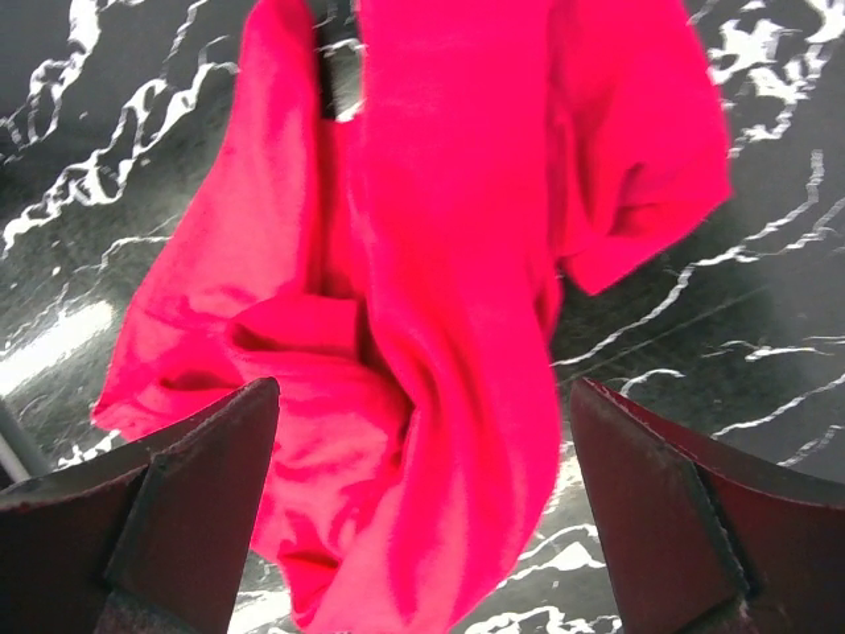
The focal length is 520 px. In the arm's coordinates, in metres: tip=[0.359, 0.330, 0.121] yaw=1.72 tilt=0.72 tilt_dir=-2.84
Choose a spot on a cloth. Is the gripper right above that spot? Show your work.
Cloth: pixel (367, 260)
Going straight down, the gripper lands at: (447, 339)
Error right in the image: about -0.033 m
Error up in the image: about 0.034 m
Image right, in the arm's axes = (cos(yaw), sin(yaw)) = (cos(1.72), sin(1.72)) = (-0.149, 0.989)
Image up, in the arm's axes = (-sin(yaw), cos(yaw)) = (-0.989, -0.149)
Move = error right * image right + error up * image up = -0.033 * (-0.149, 0.989) + 0.034 * (-0.989, -0.149) = (-0.029, -0.038) m
Target = tip + move = (0.359, 0.330) + (-0.029, -0.038) = (0.330, 0.292) m
Length of the move = sqrt((-0.029)^2 + (-0.038)^2) = 0.048 m
Lined up (within 0.02 m)? 0.048 >= 0.02, so no
